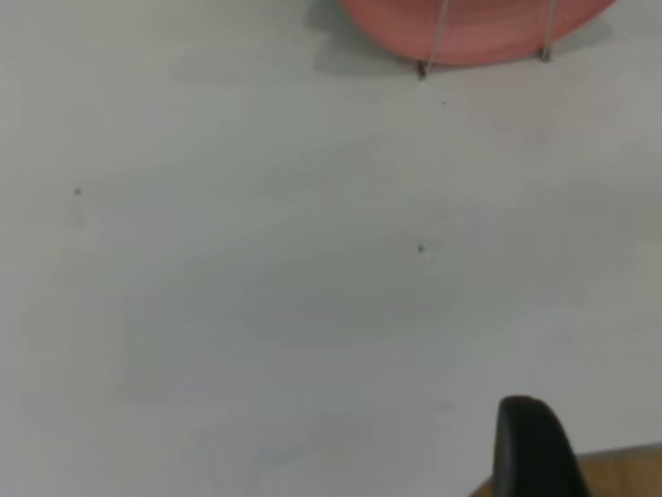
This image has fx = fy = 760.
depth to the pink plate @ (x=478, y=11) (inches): 19.8
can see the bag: no
